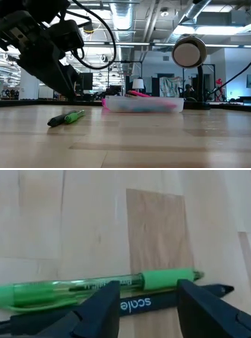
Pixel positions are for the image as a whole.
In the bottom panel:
Need the left-right offset of the black pen located at (x=133, y=305) wrt the fingertips.
Should be 0.007 metres to the left.
How far are the pincers' tips from the green pen located at (x=72, y=289)?
The fingertips are 0.048 metres from the green pen located at (x=72, y=289).
In the wrist cam, what up/down offset separates the end effector's pointing axis from the black pen located at (x=133, y=305)?
Go 0.023 metres down.
